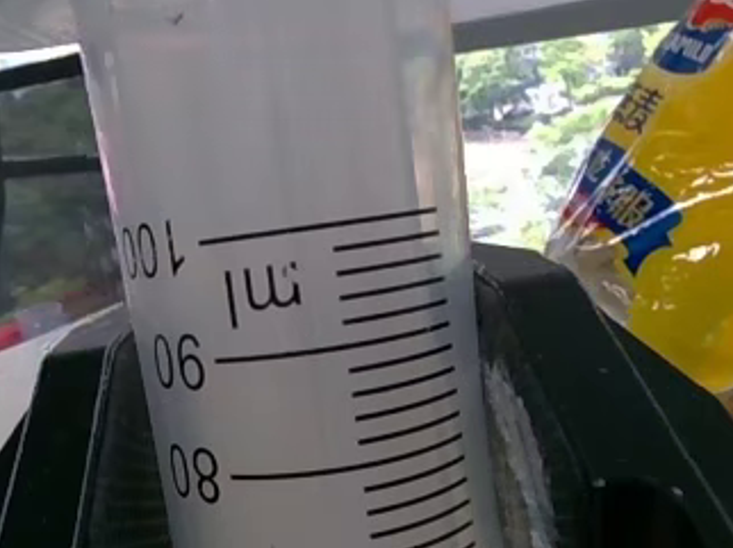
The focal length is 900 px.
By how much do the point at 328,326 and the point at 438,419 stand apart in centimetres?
1.4

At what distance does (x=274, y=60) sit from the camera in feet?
0.241

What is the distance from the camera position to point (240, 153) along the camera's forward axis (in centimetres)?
7.4

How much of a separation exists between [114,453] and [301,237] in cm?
2.4

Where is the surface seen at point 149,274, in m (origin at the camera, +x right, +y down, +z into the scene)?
(-0.019, 0.000, 0.079)

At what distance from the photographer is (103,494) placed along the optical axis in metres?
0.067

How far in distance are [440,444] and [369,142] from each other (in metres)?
0.027

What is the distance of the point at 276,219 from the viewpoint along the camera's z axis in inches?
2.91

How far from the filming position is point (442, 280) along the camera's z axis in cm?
8.1

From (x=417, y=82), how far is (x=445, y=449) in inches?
1.27

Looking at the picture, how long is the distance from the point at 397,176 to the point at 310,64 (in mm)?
12

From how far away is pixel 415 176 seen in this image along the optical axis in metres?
0.079

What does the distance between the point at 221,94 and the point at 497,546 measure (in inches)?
2.01

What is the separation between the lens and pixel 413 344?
0.078 m

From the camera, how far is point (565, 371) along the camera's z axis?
0.073 m

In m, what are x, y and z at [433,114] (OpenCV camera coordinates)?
(0.006, -0.014, 0.081)

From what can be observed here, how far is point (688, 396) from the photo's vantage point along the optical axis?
71mm

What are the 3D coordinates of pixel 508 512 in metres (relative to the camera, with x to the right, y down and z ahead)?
(0.013, 0.023, 0.088)
